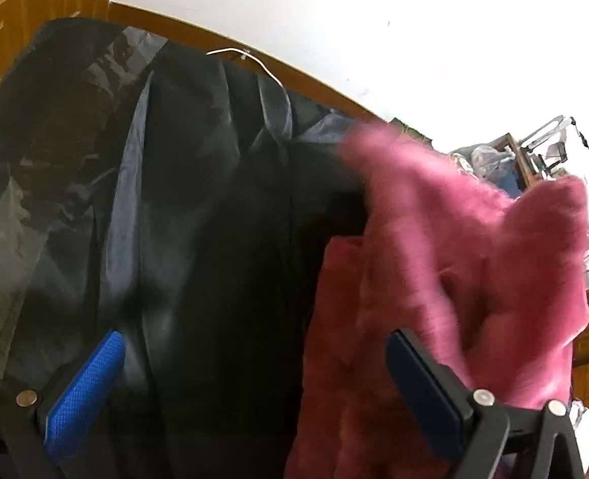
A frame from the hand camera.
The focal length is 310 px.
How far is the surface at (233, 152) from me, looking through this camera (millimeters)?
About 282 mm from the camera.
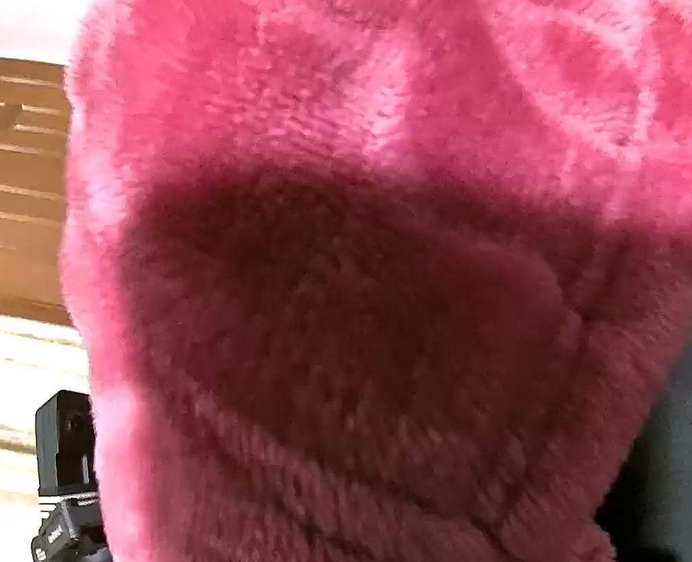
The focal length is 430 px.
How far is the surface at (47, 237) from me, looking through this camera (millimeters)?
About 1033 mm from the camera.
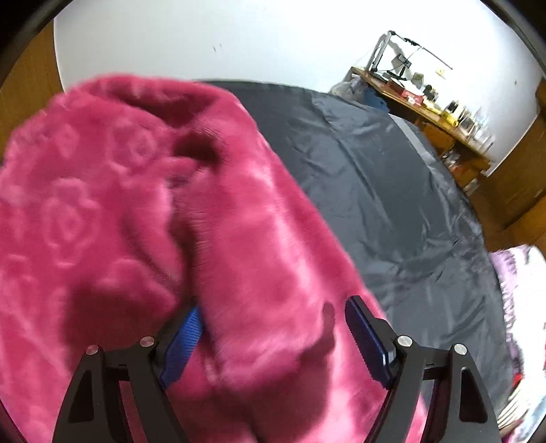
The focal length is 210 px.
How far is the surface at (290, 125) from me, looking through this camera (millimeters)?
About 242 mm from the camera.
